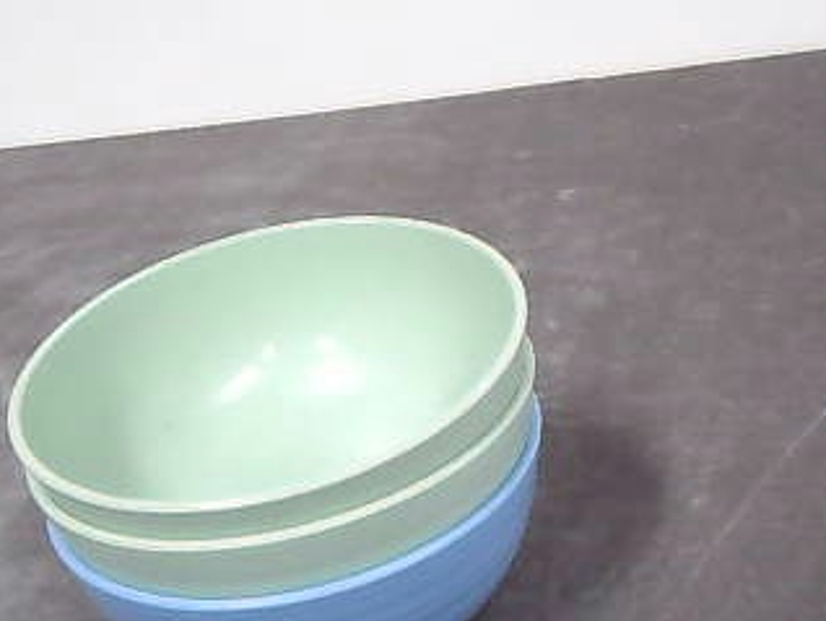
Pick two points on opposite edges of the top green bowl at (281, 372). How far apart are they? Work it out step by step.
Physical size ≈ 12.7 cm
Opposite edges: (17, 452), (523, 304)
Apparent size = √((523 − 17)² + (452 − 304)²) = 527 px
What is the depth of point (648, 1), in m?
0.702
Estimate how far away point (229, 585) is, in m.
0.262
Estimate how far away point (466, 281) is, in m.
0.320
